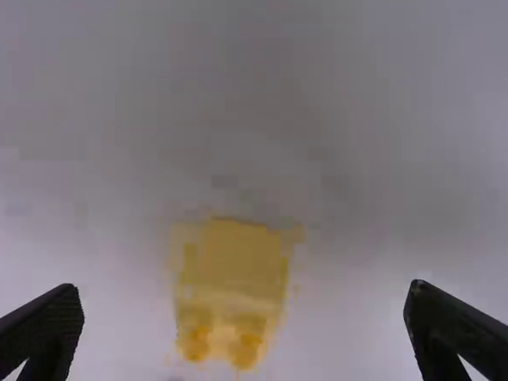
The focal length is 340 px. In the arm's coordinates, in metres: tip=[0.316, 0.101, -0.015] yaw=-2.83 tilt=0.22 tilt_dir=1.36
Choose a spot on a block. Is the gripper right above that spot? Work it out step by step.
Block: at (235, 279)
Going straight down, the gripper lands at: (248, 253)
Gap right in the image ≈ -0.004 m
Gap up in the image ≈ -0.006 m
Image right, in the arm's axes = (cos(yaw), sin(yaw)) = (cos(-2.83), sin(-2.83)) = (-0.952, -0.307)
Image up, in the arm's axes = (-sin(yaw), cos(yaw)) = (0.307, -0.952)
Move = gap right · image right + gap up · image up = -0.004 · (-0.952, -0.307) + (-0.006) · (0.307, -0.952) = (0.002, 0.007) m
Target = tip + move = (0.316, 0.101) + (0.002, 0.007) = (0.318, 0.108) m
Length of the move = √(0.002² + 0.007²) = 0.007 m
Lined up (within 0.02 m)? 0.007 < 0.02, so yes
